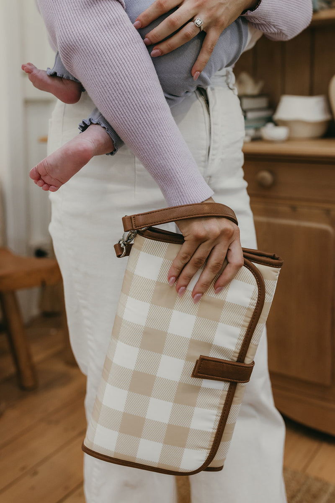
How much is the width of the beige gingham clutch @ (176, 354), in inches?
~6.9 in
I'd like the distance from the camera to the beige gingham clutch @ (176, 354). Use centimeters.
~90.4 cm
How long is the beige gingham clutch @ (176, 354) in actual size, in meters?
~0.330 m
